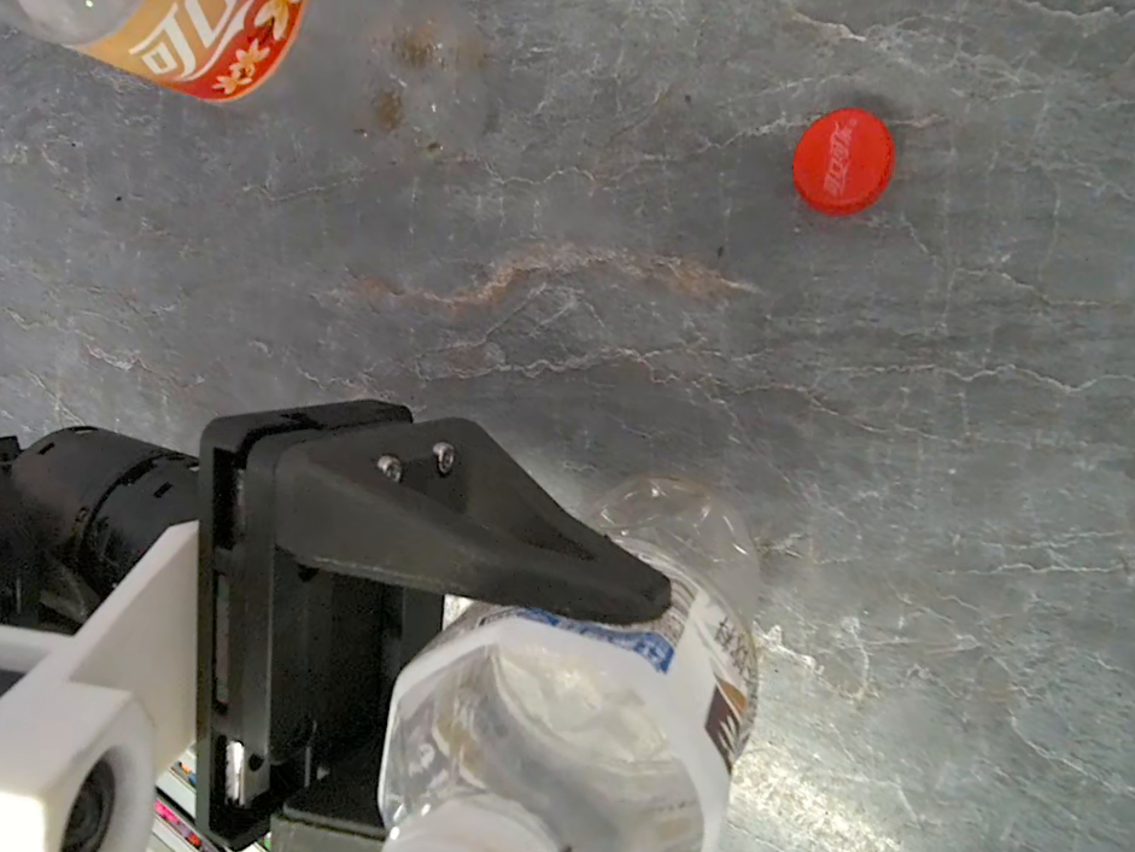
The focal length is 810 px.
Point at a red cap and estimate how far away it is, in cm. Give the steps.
Position in the image: (847, 144)
Edge pixels: (809, 127), (879, 196)
Size in pixels = √((879 - 809)² + (196 - 127)²) = 98 px
Real size ≈ 3.0 cm
Depth = focal length × real size / size in pixels = 810 × 3.0 / 98 = 24.8 cm
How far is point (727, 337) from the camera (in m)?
0.284
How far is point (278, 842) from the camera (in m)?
0.189
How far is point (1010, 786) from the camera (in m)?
0.257
